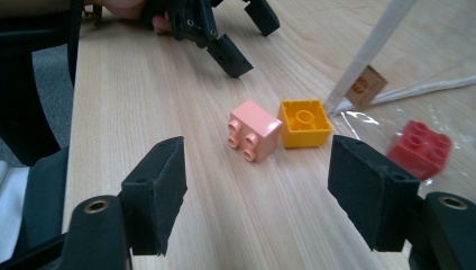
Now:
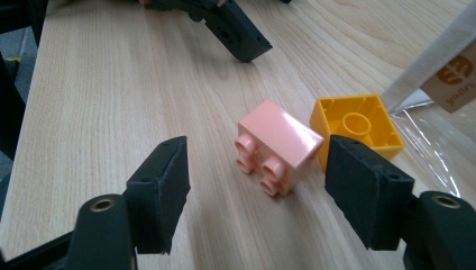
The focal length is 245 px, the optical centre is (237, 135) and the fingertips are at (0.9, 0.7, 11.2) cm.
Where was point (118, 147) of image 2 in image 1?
[145, 132]
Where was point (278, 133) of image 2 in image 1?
[255, 118]
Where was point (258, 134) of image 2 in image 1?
[243, 119]
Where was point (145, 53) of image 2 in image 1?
[160, 68]
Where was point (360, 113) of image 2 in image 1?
[308, 110]
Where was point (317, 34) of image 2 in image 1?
[286, 60]
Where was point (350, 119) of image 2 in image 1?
[301, 114]
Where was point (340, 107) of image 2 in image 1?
[296, 107]
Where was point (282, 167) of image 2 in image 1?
[257, 138]
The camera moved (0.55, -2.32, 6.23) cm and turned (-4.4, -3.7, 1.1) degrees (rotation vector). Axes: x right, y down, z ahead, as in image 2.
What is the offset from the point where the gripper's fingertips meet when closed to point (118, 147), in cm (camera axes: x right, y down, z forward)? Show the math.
Same point in image 1: (145, 132)
Lens distortion: small
Corrected for the turn = (145, 132) rotated by (4.4, 3.7, -1.1) degrees = (162, 115)
Disparity in x = 162 - 118 = 44 px
Pixels from centre = 162 - 237 = -75 px
Depth = (focal length * move right - pixels from centre * move ahead) / disparity = (245 * 0.55 - (-75) * 6.23) / 44 = (134.75 - (-467.25)) / 44 = 602 / 44 = 13.7 cm
Right of the camera = (x - centre x) * depth / focal length = (118 - 237) * 13.7 / 245 = -6.7 cm
Down from the camera = (y - centre y) * depth / focal length = (147 - 135) * 13.7 / 245 = 0.7 cm
From the fingertips = (right, down, depth) - fingertips = (-6.7, 0.7, 13.7) - (0.9, 0.7, 11.2) = (-7.6, 0.0, 2.5) cm
Would the fingertips close on that exact spot? no
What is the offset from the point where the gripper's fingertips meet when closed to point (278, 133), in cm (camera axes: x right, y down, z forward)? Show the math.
Same point in image 1: (255, 118)
Lens distortion: small
Corrected for the turn = (255, 118) rotated by (4.4, 3.7, -1.1) degrees = (271, 98)
Disparity in y = 98 - 133 = -35 px
Pixels from centre = 98 - 135 = -37 px
Depth = (focal length * move down - pixels from centre * move ahead) / disparity = (245 * (-2.32) - (-37) * 6.23) / (-35) = (-568.4 - (-230.51)) / (-35) = -337.89 / (-35) = 9.7 cm
Right of the camera = (x - centre x) * depth / focal length = (278 - 237) * 9.7 / 245 = 1.6 cm
Down from the camera = (y - centre y) * depth / focal length = (133 - 135) * 9.7 / 245 = -0.1 cm
From the fingertips = (right, down, depth) - fingertips = (1.6, -0.1, 9.7) - (0.9, 0.7, 11.2) = (0.7, -0.8, -1.5) cm
Would the fingertips close on that exact spot? maybe
